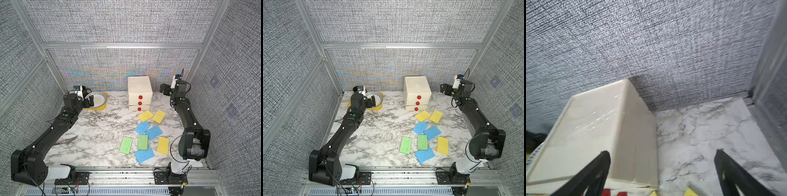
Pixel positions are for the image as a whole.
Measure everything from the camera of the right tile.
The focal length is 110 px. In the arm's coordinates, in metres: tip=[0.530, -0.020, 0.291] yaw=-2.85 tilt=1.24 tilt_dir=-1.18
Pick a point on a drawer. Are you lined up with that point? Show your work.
Drawer: at (591, 136)
Going straight down, the gripper lands at: (692, 191)
Offset right in the picture ≈ -0.163 m
Offset up in the picture ≈ 0.063 m
Picture right, in the arm's axes = (cos(yaw), sin(yaw)) = (cos(-2.85), sin(-2.85)) = (-0.958, -0.287)
Picture up, in the arm's axes = (-sin(yaw), cos(yaw)) = (0.287, -0.958)
Move = offset right × picture right + offset up × picture up = -0.163 × (-0.958, -0.287) + 0.063 × (0.287, -0.958) = (0.174, -0.014) m
Target = tip + move = (0.530, -0.020) + (0.174, -0.014) = (0.704, -0.034) m
Distance to move = √(0.174² + (-0.014)²) = 0.175 m
Lined up (within 0.02 m)? 0.175 ≥ 0.02, so no
